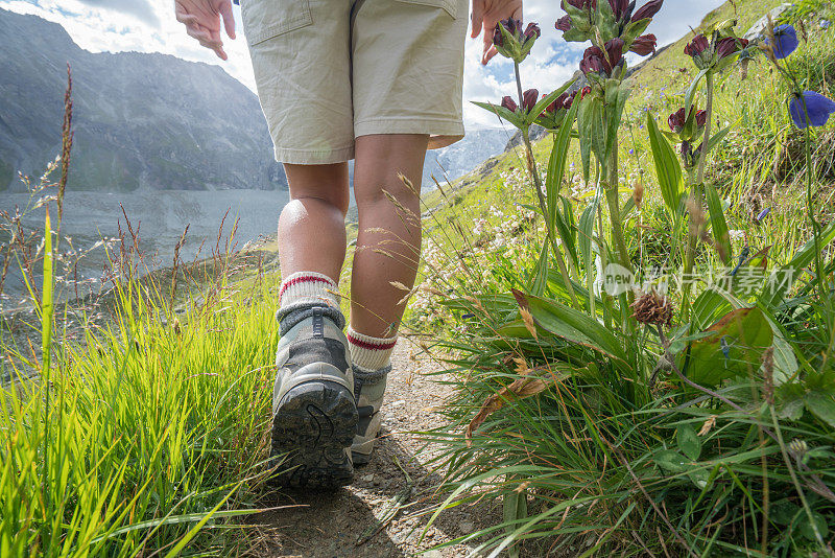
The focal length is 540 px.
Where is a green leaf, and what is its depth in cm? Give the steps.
Position in the image: (557, 180)
Endpoints: (570, 255), (574, 102)
Size in pixels = √((574 − 570)² + (255 − 102)²) = 153 px
True size ≈ 16.9 cm
Depth = focal length × true size ÷ size in pixels = 540 × 16.9 ÷ 153 = 59.6 cm
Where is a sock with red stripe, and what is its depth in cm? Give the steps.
Position in the image: (308, 299)
Endpoints: (279, 303), (338, 295)
Size in pixels = √((338 − 279)² + (303 − 295)²) = 60 px
True size ≈ 8.3 cm
Depth = focal length × true size ÷ size in pixels = 540 × 8.3 ÷ 60 = 74.7 cm
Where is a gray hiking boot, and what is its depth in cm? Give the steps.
Position in the image: (312, 402)
Endpoints: (314, 306), (314, 486)
Size in pixels = 486 − 306 = 180 px
True size ≈ 22.4 cm
Depth = focal length × true size ÷ size in pixels = 540 × 22.4 ÷ 180 = 67.2 cm
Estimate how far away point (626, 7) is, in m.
0.55
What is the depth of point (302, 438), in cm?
66.3
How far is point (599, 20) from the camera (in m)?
0.55
